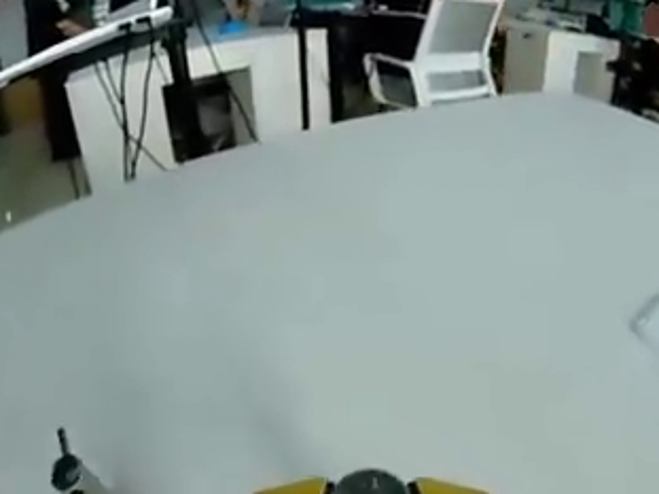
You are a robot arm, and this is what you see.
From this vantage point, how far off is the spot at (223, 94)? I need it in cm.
about 228 centimeters
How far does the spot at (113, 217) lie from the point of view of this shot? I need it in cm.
about 39 centimeters
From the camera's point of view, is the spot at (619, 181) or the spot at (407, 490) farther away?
the spot at (619, 181)
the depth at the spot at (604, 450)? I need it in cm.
about 16 centimeters
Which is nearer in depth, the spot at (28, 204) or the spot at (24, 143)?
the spot at (28, 204)
